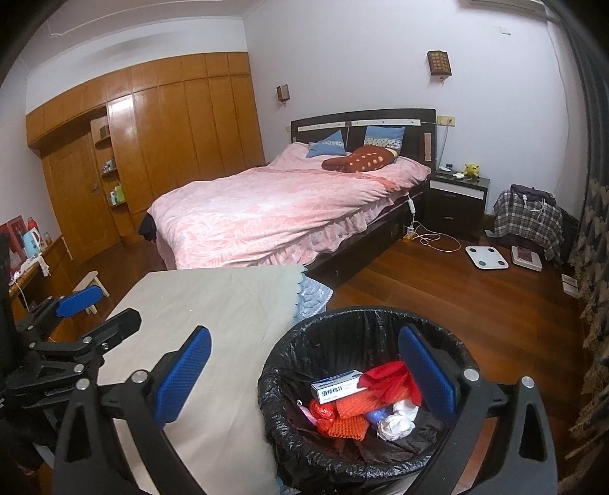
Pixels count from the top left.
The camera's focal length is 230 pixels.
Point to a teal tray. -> I can't tell, because I don't see any teal tray.
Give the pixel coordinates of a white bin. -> The camera can't see the white bin from here.
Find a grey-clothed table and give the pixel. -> x=213, y=305
